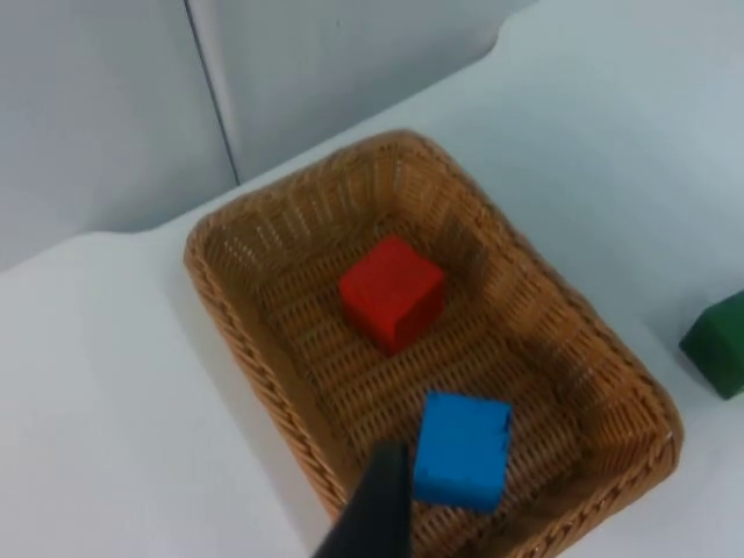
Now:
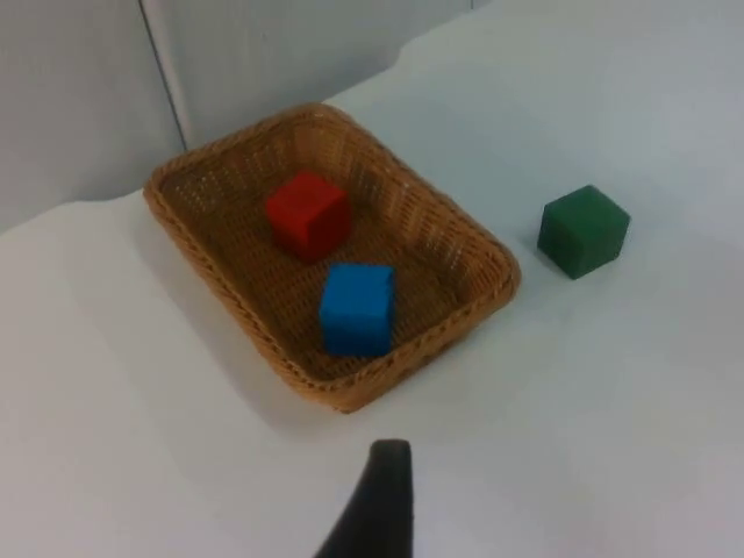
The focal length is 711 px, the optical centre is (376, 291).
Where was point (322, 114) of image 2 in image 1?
[412, 147]
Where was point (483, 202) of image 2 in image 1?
[607, 271]
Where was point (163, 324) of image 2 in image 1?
[205, 426]
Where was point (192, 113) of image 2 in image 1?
[241, 121]
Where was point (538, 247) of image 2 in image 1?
[681, 348]
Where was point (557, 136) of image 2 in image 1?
[701, 176]
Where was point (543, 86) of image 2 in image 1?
[682, 98]
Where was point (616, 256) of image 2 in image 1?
out of view
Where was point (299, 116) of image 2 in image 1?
[382, 149]
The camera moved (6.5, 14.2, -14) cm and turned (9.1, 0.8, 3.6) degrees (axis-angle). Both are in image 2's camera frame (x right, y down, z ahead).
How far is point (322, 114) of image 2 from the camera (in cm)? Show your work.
Same point in image 1: (412, 147)
Lens distortion: small
With the camera's turn undone = (412, 147) rotated by (-9.1, -0.8, -3.6) degrees = (396, 260)
Parallax in y = 260 - 114 = 146 px
Pixels from centre = 260 - 291 = -31 px
Depth = (focal length · move down - pixels from centre · move ahead) / parallax = (711 · 14.2 - (-31) · (-14)) / 146 = (10096.2 - 434) / 146 = 9662.2 / 146 = 66.2 cm
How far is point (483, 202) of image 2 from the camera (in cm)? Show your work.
Same point in image 1: (607, 271)
Lens distortion: small
With the camera's turn undone = (607, 271) rotated by (-9.1, -0.8, -3.6) degrees = (599, 370)
Parallax in y = 370 - 202 = 168 px
Pixels from centre = 370 - 291 = 79 px
Depth = (focal length · move down - pixels from centre · move ahead) / parallax = (711 · 14.2 - 79 · (-14)) / 168 = (10096.2 - (-1106)) / 168 = 11202.2 / 168 = 66.7 cm
